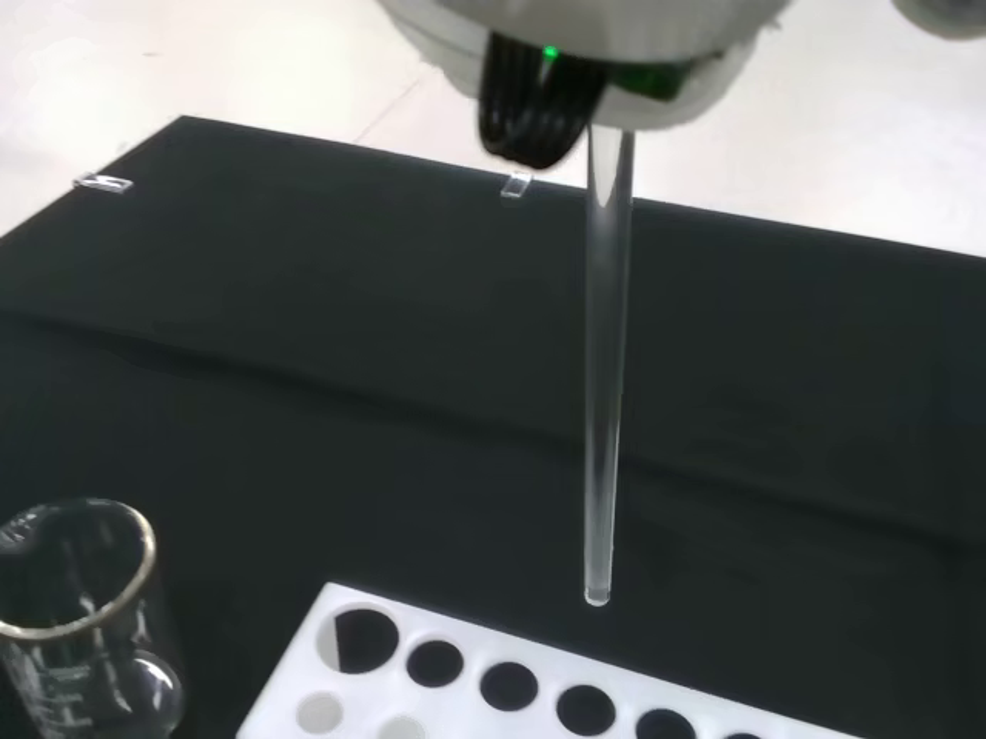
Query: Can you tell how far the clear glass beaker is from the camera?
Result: 35.2 centimeters
